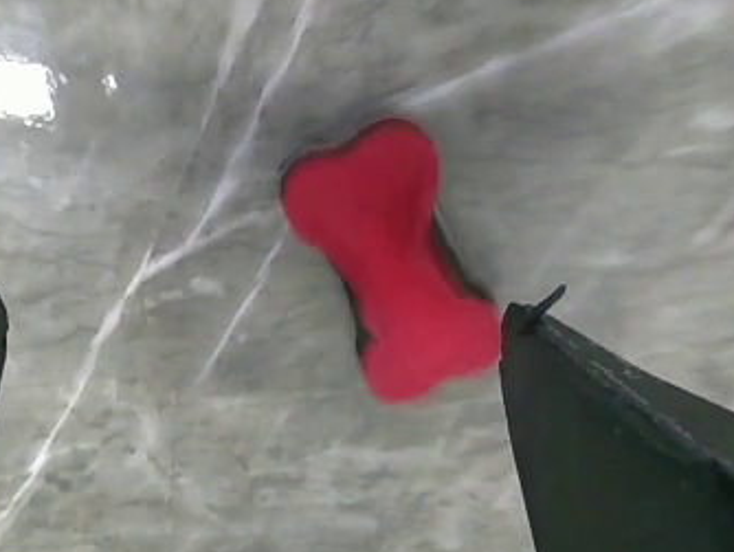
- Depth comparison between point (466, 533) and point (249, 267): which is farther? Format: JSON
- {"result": "point (466, 533)"}
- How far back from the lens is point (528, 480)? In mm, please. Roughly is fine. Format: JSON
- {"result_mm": 138}
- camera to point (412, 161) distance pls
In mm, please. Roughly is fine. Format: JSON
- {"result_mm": 198}
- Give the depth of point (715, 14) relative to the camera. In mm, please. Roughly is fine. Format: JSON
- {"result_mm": 214}
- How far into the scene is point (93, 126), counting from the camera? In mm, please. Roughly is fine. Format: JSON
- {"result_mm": 201}
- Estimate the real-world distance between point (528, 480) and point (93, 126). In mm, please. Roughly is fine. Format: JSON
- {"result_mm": 130}
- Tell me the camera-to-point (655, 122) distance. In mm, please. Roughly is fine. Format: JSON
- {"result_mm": 225}
